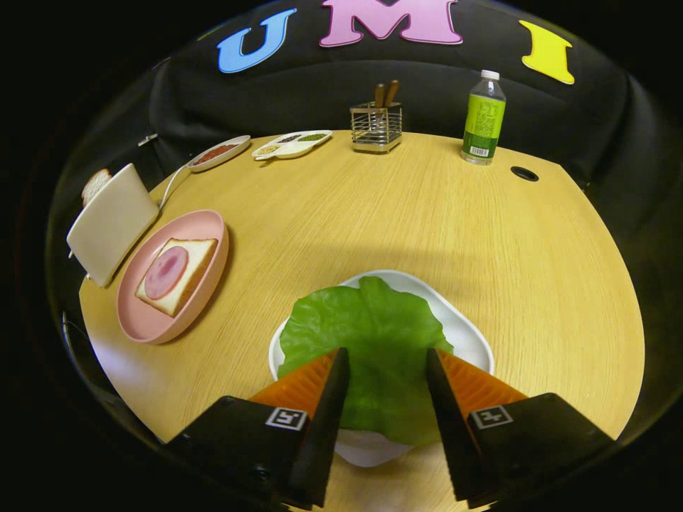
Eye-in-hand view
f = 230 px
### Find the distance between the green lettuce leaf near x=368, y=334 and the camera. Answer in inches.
5.9

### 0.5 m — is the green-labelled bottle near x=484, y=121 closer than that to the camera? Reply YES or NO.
YES.

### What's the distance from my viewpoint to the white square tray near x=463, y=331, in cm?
14.9

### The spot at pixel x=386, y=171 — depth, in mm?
346

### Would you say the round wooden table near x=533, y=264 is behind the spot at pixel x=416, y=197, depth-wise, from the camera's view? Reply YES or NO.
NO.

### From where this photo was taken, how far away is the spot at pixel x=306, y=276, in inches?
8.8

